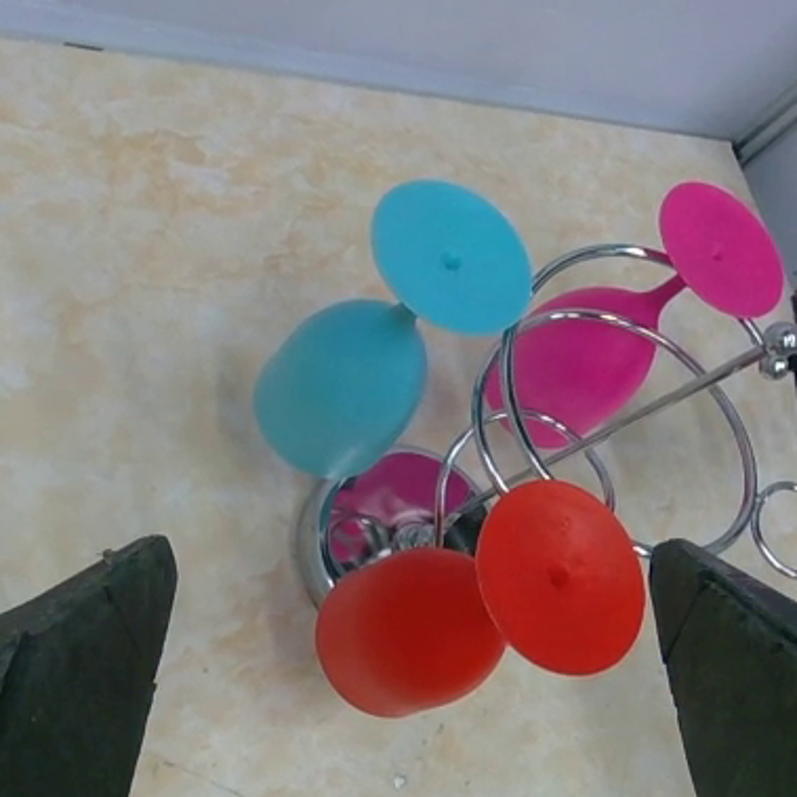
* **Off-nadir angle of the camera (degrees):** 36
